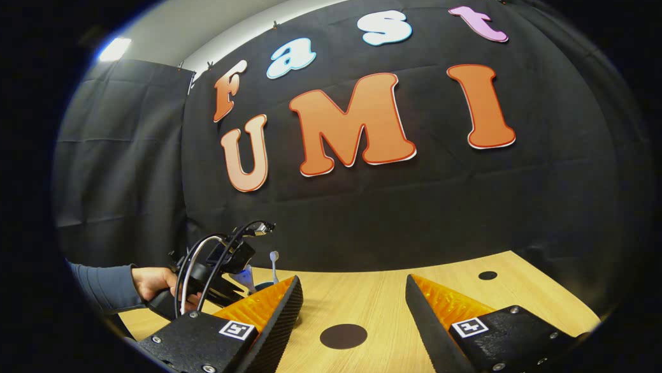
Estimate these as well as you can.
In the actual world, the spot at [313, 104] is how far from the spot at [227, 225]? It's about 673 millimetres.
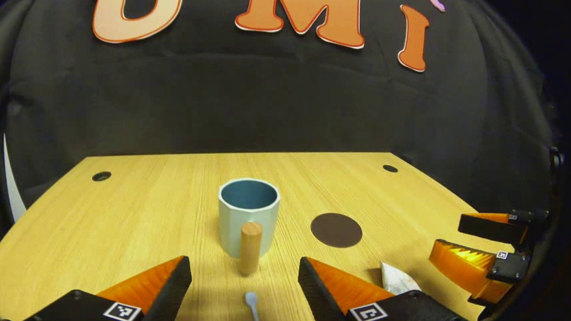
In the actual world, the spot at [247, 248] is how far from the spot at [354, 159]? It's about 503 millimetres.
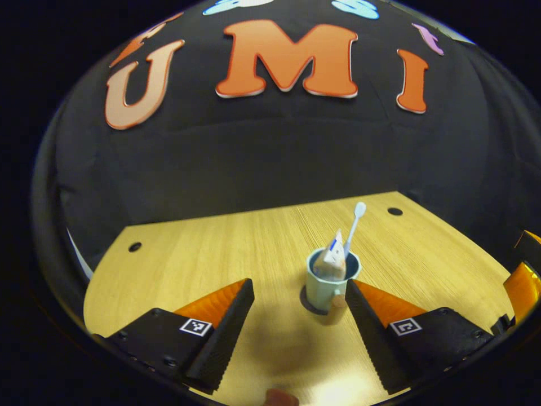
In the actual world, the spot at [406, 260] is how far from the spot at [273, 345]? It's about 314 millimetres.
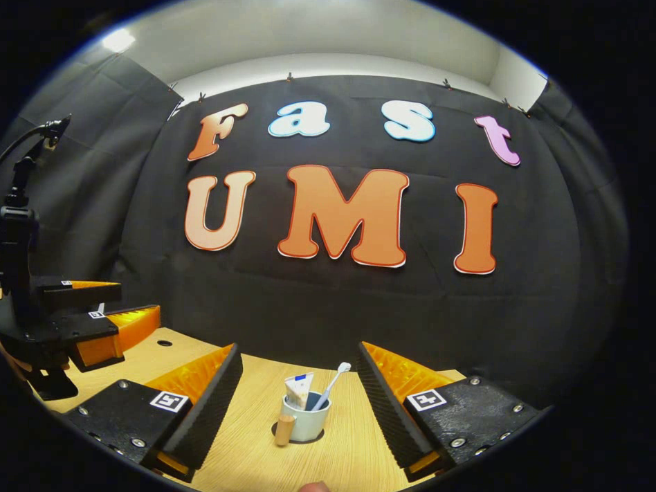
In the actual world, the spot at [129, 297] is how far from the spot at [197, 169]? It's about 661 millimetres.
